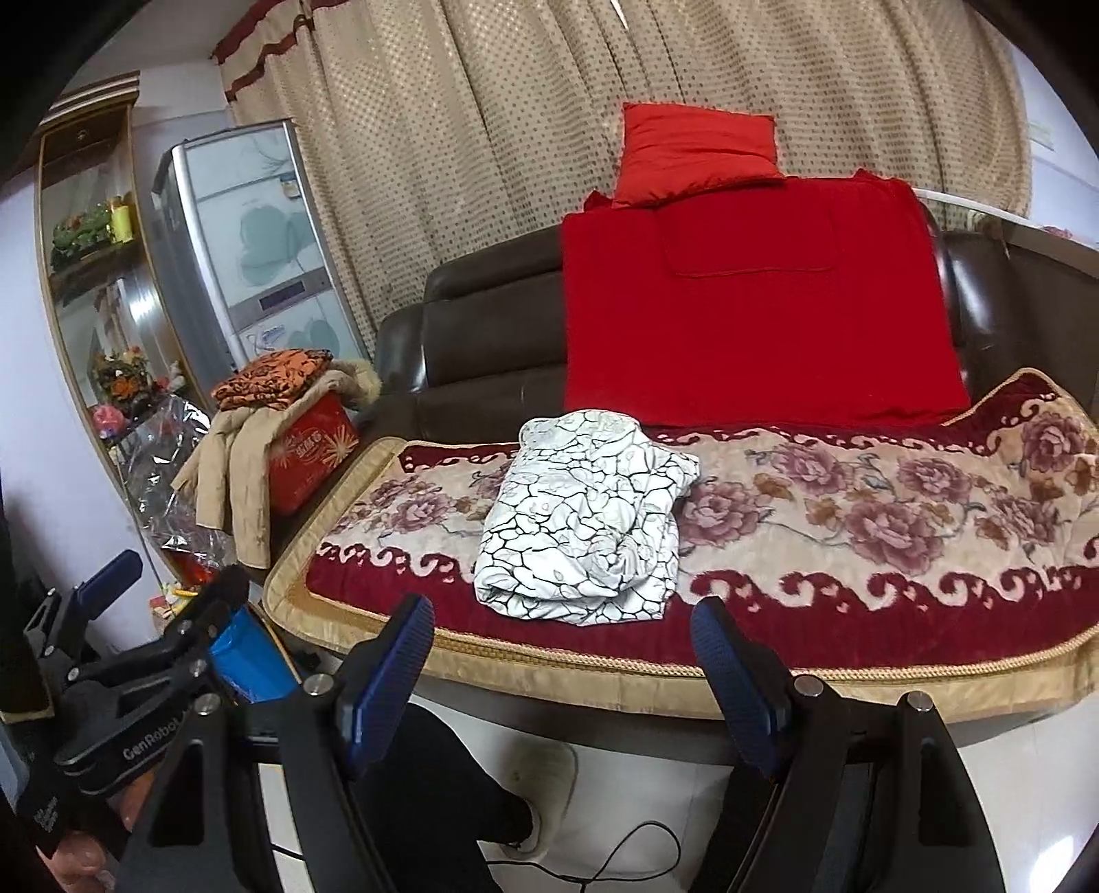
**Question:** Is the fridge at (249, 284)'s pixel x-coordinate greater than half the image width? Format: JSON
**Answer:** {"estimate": "no"}

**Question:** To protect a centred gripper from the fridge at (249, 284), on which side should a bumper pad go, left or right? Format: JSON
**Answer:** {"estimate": "left"}

